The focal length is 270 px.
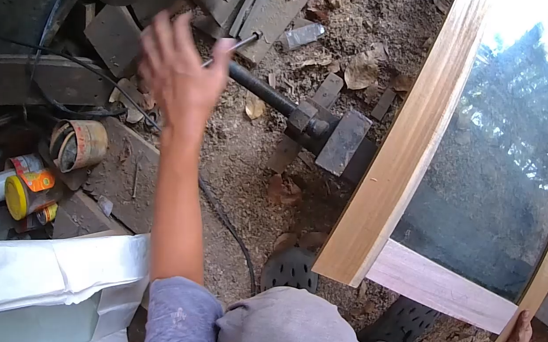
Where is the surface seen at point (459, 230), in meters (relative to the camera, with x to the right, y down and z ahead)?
(0.291, 0.098, 0.351)

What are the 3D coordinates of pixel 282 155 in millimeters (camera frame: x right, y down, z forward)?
(17, -31, 545)

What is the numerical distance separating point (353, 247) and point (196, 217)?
0.742 ft

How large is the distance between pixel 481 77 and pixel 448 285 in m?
0.471

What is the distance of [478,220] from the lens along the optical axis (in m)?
0.477

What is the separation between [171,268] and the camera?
13.18 inches

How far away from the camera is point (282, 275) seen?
1.782ft

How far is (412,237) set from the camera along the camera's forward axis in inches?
14.43

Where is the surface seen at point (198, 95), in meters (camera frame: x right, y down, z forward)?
(-0.099, -0.095, 0.330)

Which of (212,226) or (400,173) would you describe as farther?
(212,226)

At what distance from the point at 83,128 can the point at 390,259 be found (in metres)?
0.631

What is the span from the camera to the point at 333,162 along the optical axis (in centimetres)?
38.4

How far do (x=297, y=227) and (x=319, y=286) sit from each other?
0.486 feet

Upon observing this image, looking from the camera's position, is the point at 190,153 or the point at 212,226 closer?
the point at 190,153

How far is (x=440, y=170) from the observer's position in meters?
0.491

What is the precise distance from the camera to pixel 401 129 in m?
0.361

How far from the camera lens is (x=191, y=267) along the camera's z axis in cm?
34.9

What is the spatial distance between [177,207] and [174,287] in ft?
0.339

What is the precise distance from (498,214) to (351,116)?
1.463ft

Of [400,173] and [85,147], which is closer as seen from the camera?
[400,173]

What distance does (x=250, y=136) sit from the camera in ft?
1.875
